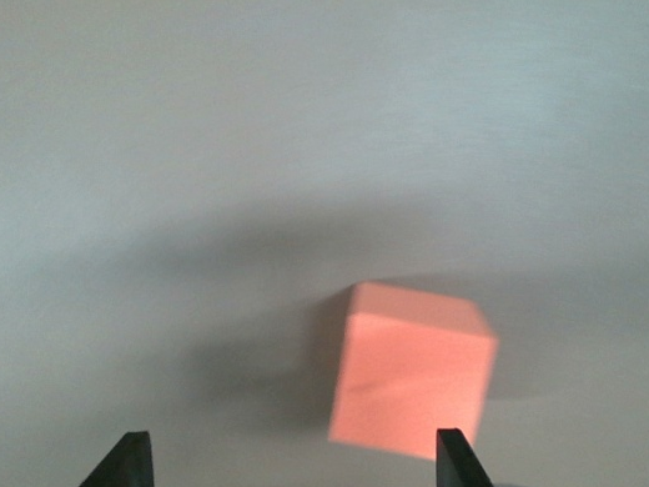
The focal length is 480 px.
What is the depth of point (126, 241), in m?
0.267
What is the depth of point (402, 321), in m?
0.198
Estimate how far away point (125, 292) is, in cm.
27.3
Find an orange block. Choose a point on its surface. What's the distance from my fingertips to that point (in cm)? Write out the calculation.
Where the fingertips would meet: at (295, 436), depth ~ 16.4 cm
Orange block: at (419, 349), depth ~ 19.9 cm
Forward = object depth - fingertip depth = 19.9 - 16.4 = 3.5 cm
Right of the fingertips ~ 4.9 cm
Down from the fingertips ~ -2.3 cm
Straight-line distance = sqrt(forward**2 + right**2 + down**2) = sqrt(3.5**2 + 4.9**2 + (-2.3)**2) = 6.4 cm
